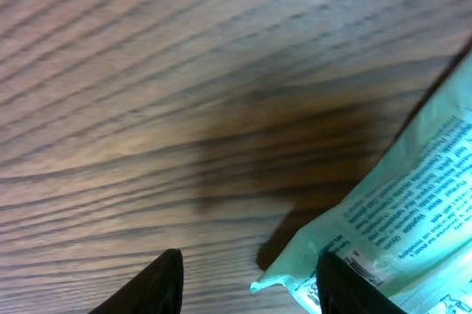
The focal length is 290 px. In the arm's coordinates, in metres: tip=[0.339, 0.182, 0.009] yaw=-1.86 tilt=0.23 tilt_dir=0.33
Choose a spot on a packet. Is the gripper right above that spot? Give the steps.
Packet: pixel (453, 178)
Spot straight below the gripper: (259, 237)
Error right in the image ≈ 0.061 m
Error up in the image ≈ 0.031 m
Image right, in the arm's axes = (cos(yaw), sin(yaw)) = (cos(-1.86), sin(-1.86)) = (-0.285, -0.958)
Image up, in the arm's axes = (-sin(yaw), cos(yaw)) = (0.958, -0.285)
Move = error right × image right + error up × image up = 0.061 × (-0.285, -0.958) + 0.031 × (0.958, -0.285) = (0.012, -0.067) m
New position = tip + move = (0.339, 0.182) + (0.012, -0.067) = (0.351, 0.115) m
Distance to move = √(0.012² + (-0.067)²) = 0.068 m
Lined up (within 0.02 m)? 0.068 ≥ 0.02, so no
